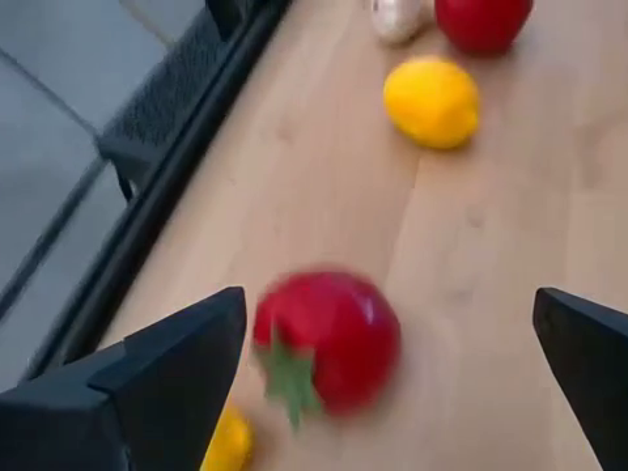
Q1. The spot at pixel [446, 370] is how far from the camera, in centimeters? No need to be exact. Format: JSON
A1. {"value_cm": 21}

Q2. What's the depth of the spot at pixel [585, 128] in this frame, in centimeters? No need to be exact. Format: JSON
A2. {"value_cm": 25}

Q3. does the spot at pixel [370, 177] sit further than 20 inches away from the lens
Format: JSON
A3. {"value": false}

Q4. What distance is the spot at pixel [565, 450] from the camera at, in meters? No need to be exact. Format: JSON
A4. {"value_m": 0.18}

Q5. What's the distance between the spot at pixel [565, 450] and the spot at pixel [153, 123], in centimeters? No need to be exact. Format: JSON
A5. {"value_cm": 80}

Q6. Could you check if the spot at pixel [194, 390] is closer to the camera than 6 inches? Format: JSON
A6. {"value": true}

